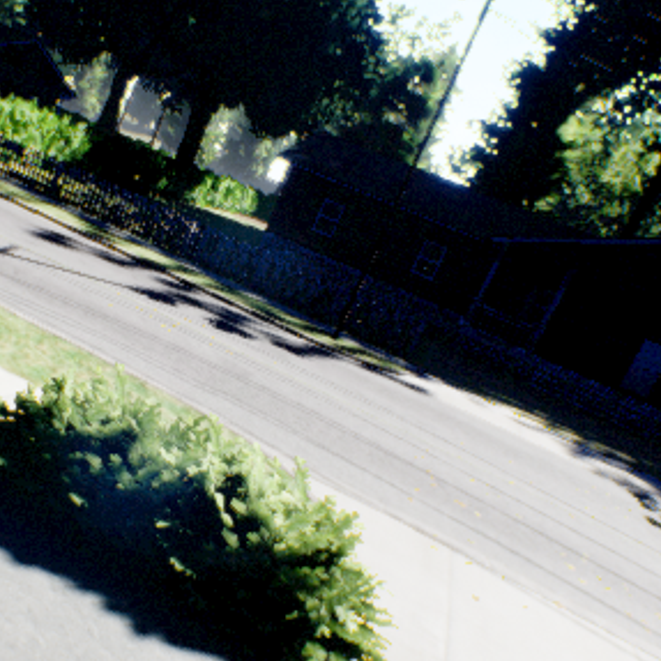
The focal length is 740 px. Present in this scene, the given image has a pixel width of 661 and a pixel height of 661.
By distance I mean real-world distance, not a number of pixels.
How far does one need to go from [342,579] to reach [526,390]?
75.0 feet

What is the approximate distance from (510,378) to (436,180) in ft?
44.5

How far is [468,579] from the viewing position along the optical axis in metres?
8.43

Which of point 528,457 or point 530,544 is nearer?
point 530,544

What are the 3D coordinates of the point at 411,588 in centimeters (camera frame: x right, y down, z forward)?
(75, 255, 747)

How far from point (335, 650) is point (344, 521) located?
0.95 metres

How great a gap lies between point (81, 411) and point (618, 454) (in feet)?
62.7

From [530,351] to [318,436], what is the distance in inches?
785

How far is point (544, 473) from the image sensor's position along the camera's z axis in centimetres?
1554

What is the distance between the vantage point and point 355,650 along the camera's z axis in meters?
5.61

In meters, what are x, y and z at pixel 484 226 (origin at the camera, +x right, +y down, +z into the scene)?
(6.54, -4.57, 34.53)

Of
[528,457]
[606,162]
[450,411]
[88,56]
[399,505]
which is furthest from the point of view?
[606,162]

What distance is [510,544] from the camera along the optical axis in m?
10.3

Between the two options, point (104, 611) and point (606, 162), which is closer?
point (104, 611)

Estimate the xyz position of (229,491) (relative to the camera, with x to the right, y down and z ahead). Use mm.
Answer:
(-852, 1324, 5965)

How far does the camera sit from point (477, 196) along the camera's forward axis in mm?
38367

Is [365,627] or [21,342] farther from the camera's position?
[21,342]

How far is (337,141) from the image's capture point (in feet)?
129

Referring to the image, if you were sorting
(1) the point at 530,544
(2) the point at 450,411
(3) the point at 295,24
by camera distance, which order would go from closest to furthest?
(1) the point at 530,544
(2) the point at 450,411
(3) the point at 295,24

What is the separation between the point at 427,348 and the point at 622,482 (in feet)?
32.6

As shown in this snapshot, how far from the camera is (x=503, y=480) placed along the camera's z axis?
1356 centimetres

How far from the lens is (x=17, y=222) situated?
1701 centimetres

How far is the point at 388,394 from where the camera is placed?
53.3 feet
